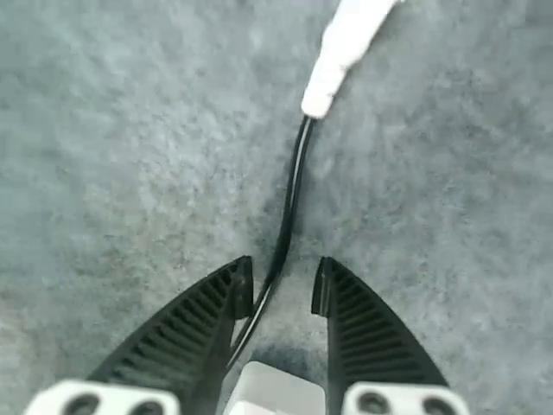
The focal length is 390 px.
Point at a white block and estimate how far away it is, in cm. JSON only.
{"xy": [263, 391], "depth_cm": 12.6}
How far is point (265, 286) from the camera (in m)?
0.131
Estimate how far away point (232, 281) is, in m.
0.116
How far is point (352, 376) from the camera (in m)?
0.082
